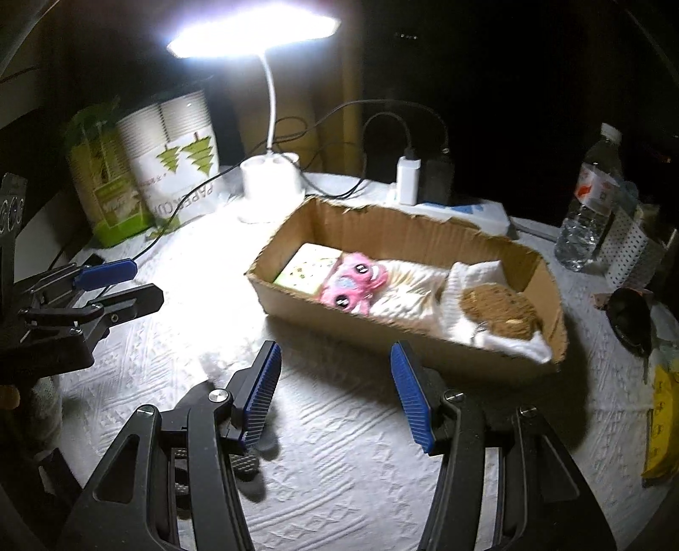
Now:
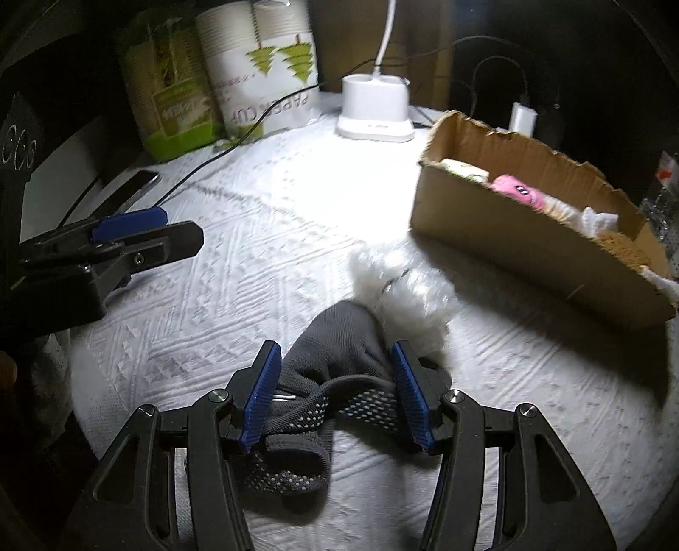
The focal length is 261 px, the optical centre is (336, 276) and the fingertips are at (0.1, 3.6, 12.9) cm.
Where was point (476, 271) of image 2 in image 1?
[315, 348]
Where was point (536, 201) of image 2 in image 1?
[377, 277]
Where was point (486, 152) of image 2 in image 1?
[347, 228]
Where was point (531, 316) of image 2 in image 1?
[361, 385]
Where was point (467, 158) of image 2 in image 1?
[332, 236]
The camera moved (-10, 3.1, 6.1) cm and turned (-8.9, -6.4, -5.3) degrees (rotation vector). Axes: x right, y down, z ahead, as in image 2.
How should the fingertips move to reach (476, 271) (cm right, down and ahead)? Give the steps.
Same point in image 1: (315, 348)
Lens distortion: too large to triangulate
Depth by eye: about 17.2 cm
Right of the camera: about 10.2 cm
Down from the camera: about -0.4 cm
From the fingertips = (right, down, depth) - fingertips = (10.2, -0.4, 17.2) - (0.1, 3.6, 12.9) = (10.1, -4.0, 4.3) cm
If I closed now, would that point be between the fingertips? no
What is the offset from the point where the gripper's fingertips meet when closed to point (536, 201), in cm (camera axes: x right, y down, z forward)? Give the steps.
Same point in image 1: (377, 277)
Lens distortion: too large to triangulate
Depth by eye: about 16.0 cm
Right of the camera: about 16.2 cm
Down from the camera: about -6.1 cm
From the fingertips = (right, down, depth) - fingertips = (16.2, -6.1, 16.0) - (0.1, 3.6, 12.9) = (16.1, -9.7, 3.1) cm
If I closed now, would that point be between the fingertips? no
